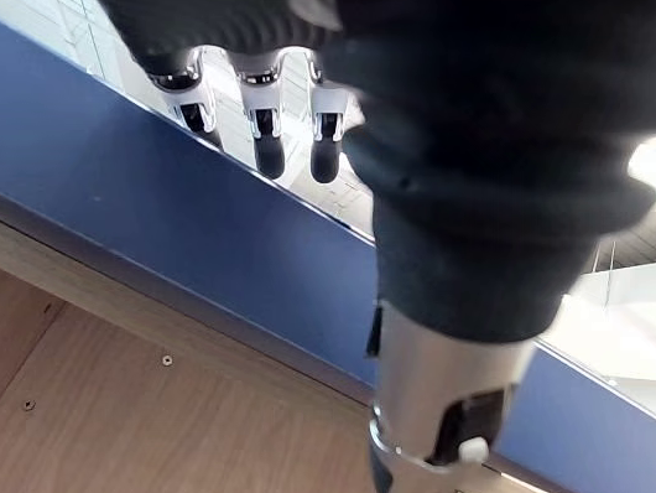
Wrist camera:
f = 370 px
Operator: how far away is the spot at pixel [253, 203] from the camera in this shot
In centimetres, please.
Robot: 13.6 centimetres
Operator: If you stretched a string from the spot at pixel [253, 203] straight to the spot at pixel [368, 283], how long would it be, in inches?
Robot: 2.1 inches
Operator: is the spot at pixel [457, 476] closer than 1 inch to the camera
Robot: nope
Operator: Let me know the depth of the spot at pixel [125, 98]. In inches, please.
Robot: 4.9 inches
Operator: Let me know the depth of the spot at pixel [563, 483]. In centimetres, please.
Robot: 15.8 centimetres
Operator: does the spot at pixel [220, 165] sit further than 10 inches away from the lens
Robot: nope
